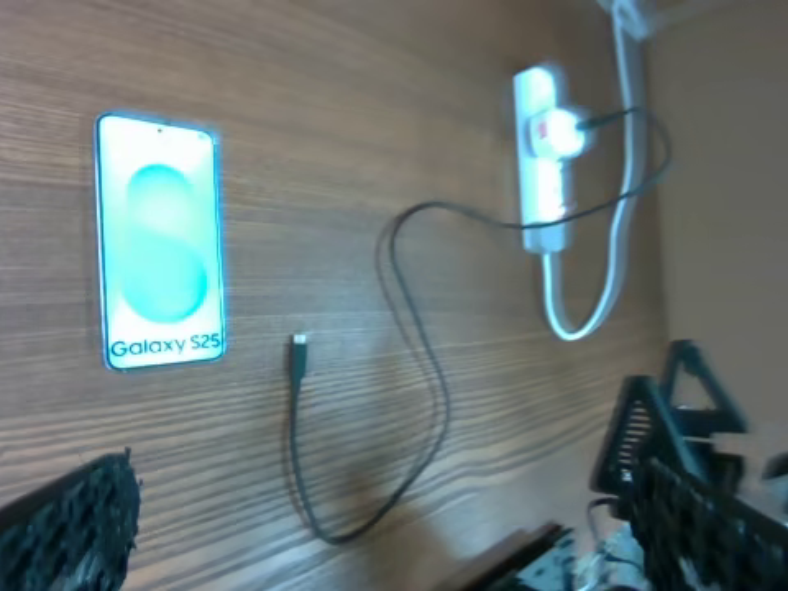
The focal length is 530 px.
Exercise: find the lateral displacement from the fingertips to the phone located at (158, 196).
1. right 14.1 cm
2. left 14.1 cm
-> 2. left 14.1 cm
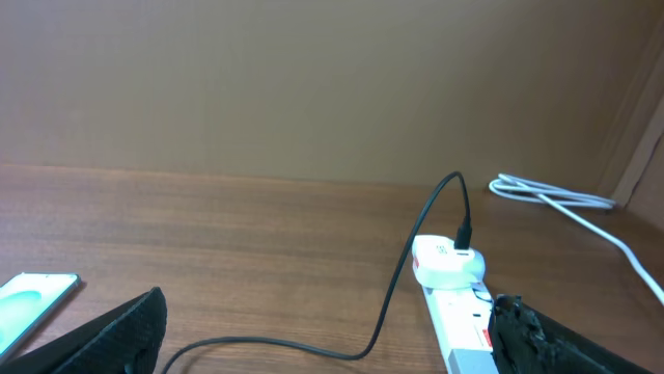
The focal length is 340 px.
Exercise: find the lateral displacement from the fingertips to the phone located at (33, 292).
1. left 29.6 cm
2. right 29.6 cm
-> 1. left 29.6 cm
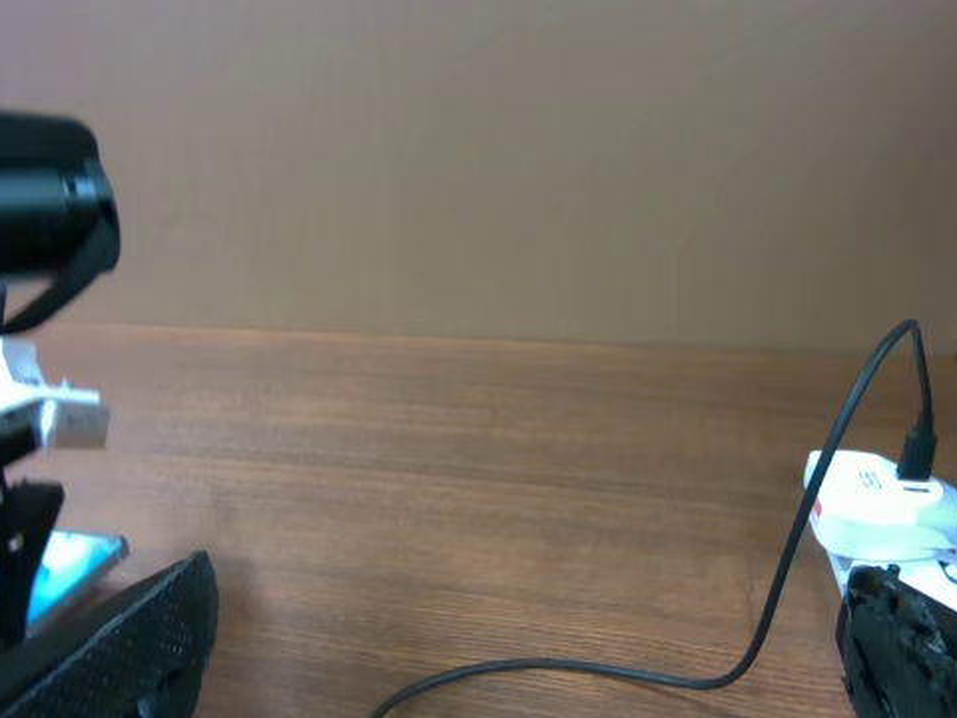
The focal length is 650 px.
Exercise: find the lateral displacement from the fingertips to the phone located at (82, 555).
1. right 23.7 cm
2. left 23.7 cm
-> 2. left 23.7 cm
